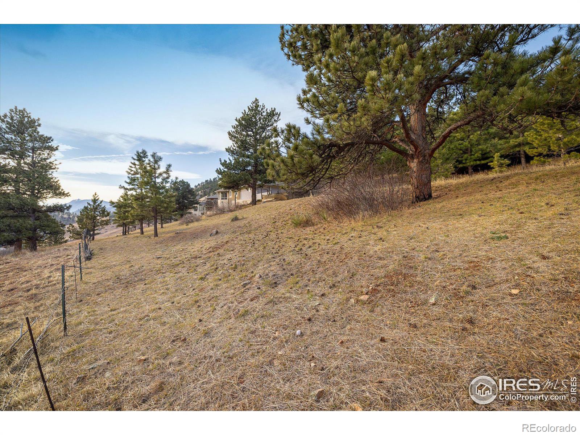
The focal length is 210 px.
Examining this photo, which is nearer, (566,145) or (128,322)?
(128,322)

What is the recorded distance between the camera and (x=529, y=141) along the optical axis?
38.3 feet

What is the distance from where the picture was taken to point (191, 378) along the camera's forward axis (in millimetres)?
2066

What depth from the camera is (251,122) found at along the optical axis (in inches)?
827

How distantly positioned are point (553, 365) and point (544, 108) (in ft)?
17.7

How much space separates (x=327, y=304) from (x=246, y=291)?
1584mm

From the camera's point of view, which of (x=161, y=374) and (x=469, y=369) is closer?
(x=469, y=369)

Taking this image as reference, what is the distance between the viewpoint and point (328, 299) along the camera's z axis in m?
3.05

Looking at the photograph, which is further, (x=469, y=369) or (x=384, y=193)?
(x=384, y=193)

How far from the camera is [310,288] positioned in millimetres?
3451

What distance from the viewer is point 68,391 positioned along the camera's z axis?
6.77 feet

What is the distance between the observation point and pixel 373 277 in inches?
129

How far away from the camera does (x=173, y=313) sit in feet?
11.6

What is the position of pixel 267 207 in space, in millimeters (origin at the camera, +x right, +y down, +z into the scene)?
(-1703, -722, 15750)

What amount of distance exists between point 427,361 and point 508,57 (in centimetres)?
632

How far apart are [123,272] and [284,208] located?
8374 mm

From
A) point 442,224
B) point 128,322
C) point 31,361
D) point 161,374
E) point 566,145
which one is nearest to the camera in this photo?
point 161,374

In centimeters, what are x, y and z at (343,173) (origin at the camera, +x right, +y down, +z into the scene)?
(173, -140, 674)

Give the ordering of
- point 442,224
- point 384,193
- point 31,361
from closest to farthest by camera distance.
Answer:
point 31,361 → point 442,224 → point 384,193

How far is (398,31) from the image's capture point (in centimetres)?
531

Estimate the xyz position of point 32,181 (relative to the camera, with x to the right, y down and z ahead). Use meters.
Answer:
(-18.39, -2.60, 14.98)

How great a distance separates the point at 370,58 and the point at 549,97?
3443 mm

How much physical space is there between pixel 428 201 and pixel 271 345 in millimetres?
6832
